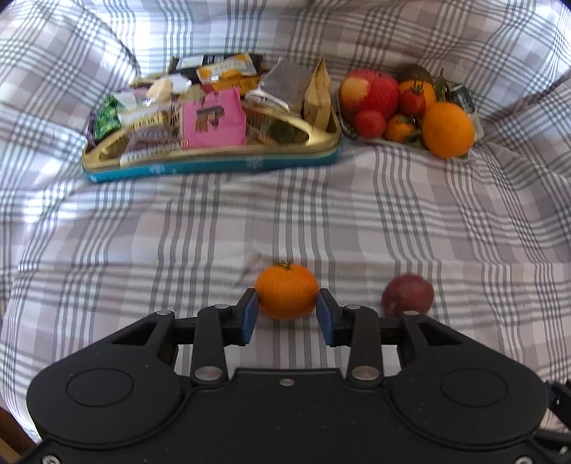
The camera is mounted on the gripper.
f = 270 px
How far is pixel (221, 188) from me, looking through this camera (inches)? Roughly 9.2 inches from the viewpoint.
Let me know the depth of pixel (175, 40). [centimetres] 29.8 centimetres from the camera.
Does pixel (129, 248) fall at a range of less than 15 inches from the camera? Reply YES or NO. YES
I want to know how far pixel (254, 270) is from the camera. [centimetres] About 20.2 centimetres from the camera.
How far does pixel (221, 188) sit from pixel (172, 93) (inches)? It's about 5.9 inches.
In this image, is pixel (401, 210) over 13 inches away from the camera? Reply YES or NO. NO
